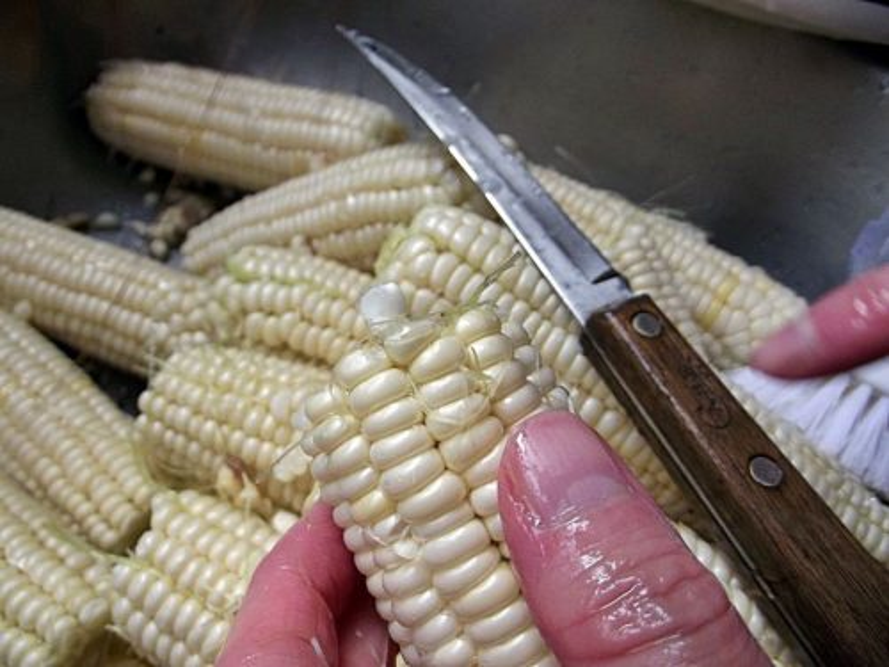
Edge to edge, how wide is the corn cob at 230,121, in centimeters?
5.4 centimeters
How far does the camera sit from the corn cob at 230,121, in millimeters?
699 millimeters
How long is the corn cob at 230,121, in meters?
0.155 meters
